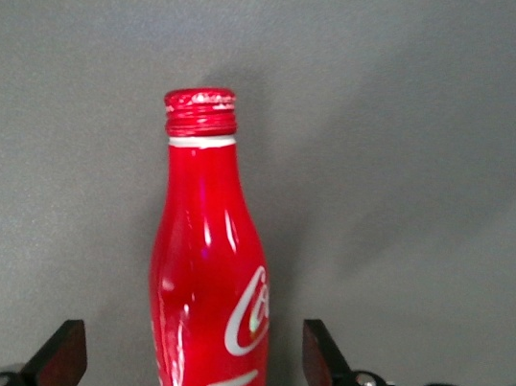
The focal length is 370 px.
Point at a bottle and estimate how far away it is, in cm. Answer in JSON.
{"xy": [207, 271], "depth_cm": 12.9}
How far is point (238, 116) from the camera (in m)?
0.168
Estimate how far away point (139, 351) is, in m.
0.190
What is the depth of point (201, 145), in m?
0.130
